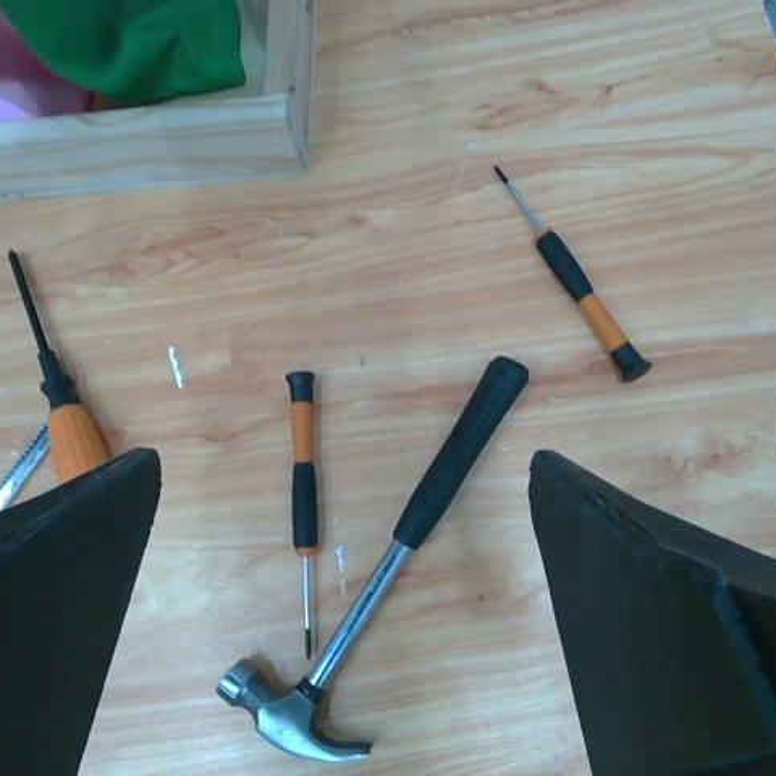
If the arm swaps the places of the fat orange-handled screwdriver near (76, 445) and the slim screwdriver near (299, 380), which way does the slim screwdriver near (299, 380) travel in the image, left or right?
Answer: left
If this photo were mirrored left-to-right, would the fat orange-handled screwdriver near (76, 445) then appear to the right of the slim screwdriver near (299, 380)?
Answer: yes
